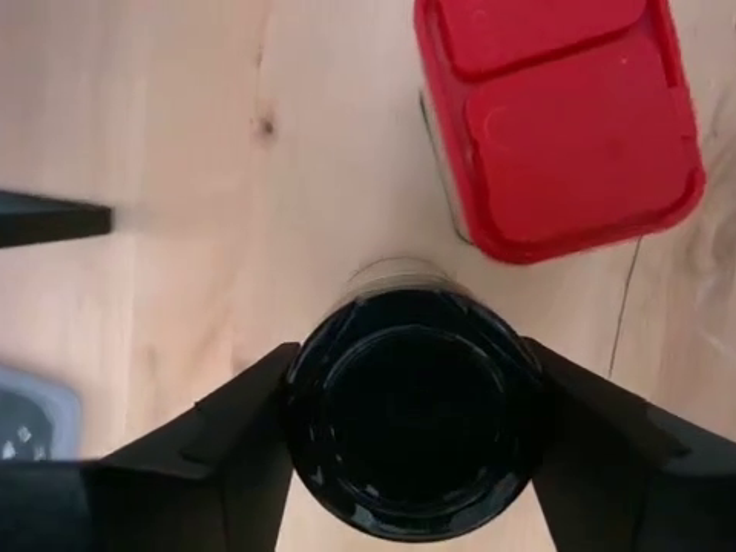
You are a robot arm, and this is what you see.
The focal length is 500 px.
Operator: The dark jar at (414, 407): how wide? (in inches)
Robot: Probably around 1.7 inches.
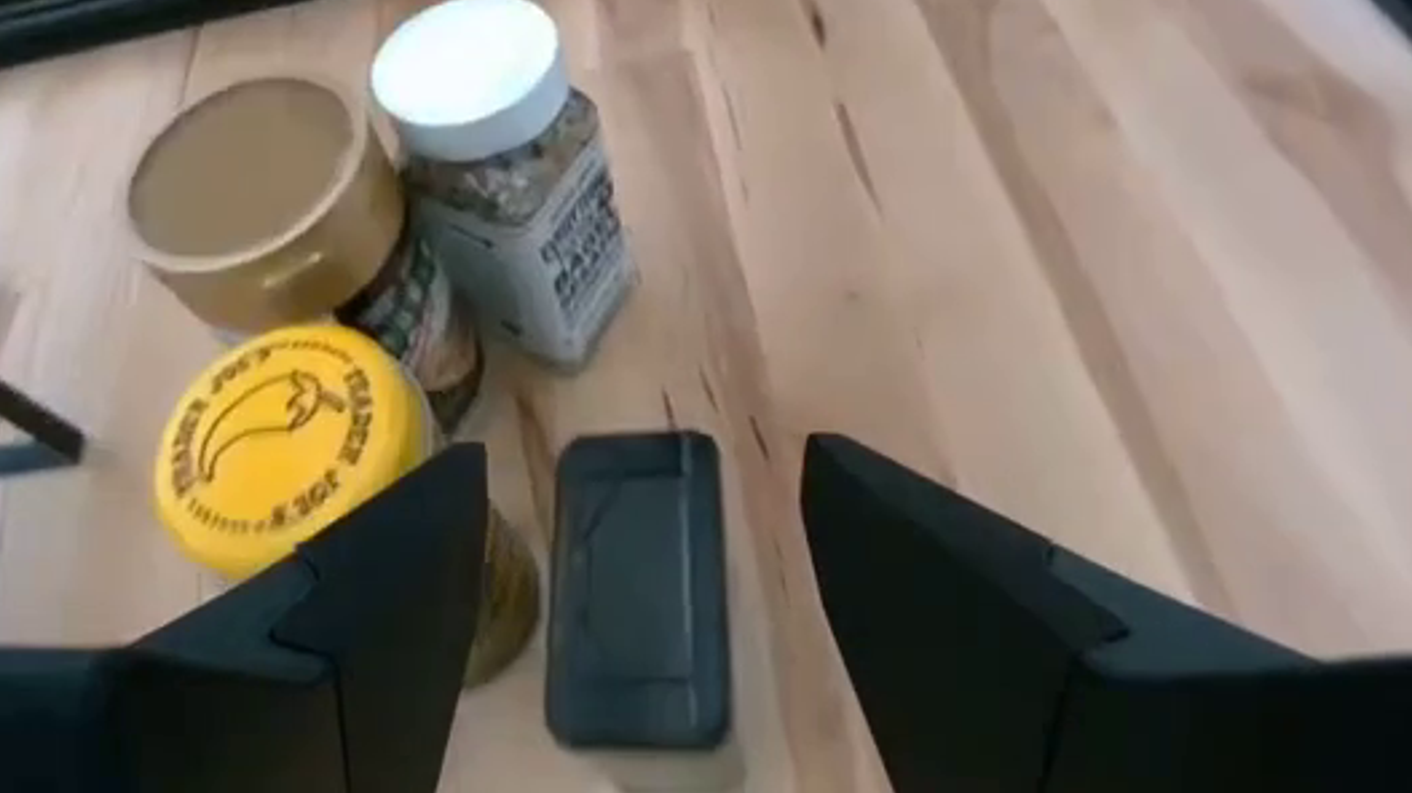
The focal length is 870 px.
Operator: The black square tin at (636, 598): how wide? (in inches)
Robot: Probably around 1.2 inches.
